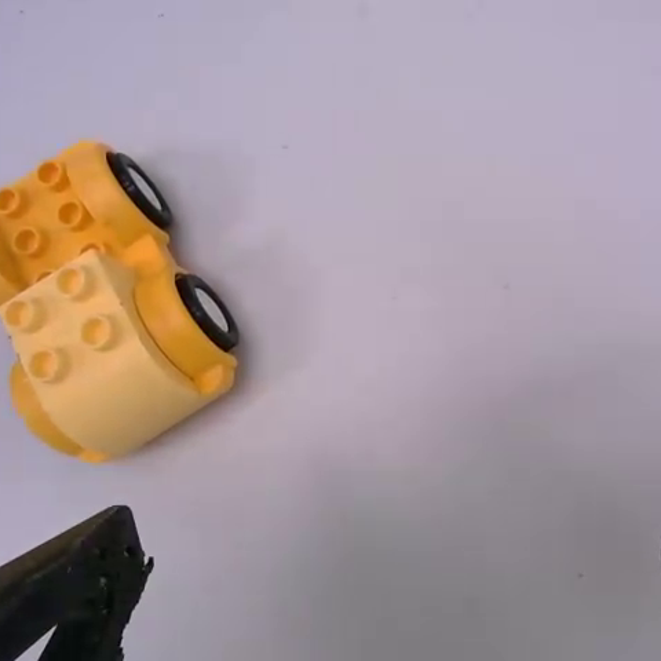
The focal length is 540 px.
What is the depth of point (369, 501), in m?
0.166
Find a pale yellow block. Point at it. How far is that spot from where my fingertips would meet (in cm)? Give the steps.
Where the fingertips would meet: at (403, 534), depth ≈ 9.5 cm
Pale yellow block: at (102, 358), depth ≈ 14.1 cm
Ahead = object depth − fingertip depth = 14.1 − 9.5 = 4.6 cm
Right of the fingertips ≈ -7.9 cm
Down from the fingertips ≈ -2.9 cm
Straight-line distance = √(ahead² + right² + down²) = √(4.6² + (-7.9)² + (-2.9)²) = 9.6 cm
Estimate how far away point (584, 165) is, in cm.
17.6
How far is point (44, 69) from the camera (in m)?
0.202
